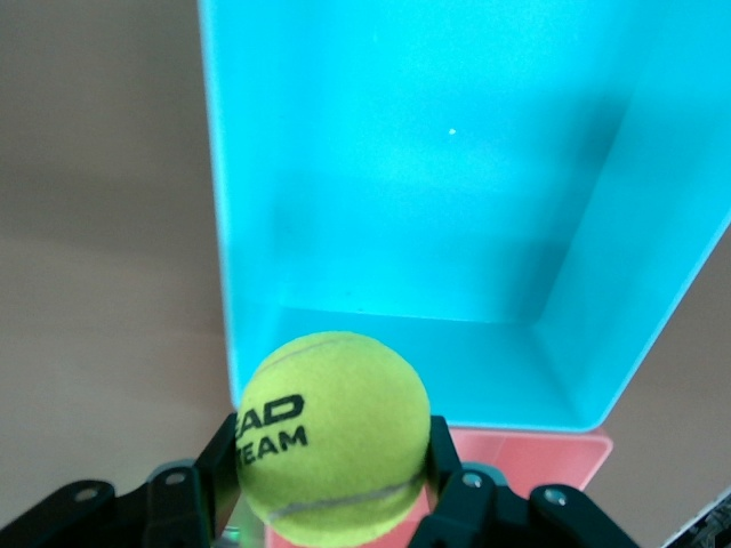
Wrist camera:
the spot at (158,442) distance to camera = 44.7 centimeters
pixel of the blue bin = (594,274)
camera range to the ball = 11.4 centimeters
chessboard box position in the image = No chessboard box in view
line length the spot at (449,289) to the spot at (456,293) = 0.7 centimeters
